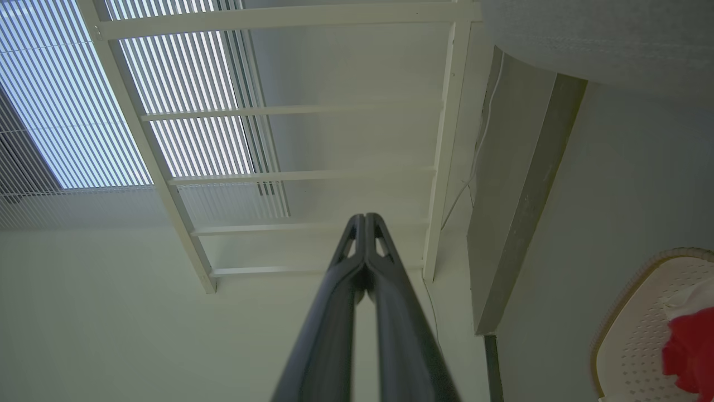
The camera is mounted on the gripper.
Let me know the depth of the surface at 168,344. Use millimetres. About 1014 mm from the camera.
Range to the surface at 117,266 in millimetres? 1143 mm, roughly.
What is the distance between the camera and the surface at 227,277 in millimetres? It's roughly 1103 mm from the lens.
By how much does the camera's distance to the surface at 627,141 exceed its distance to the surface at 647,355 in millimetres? Roughly 92 mm.
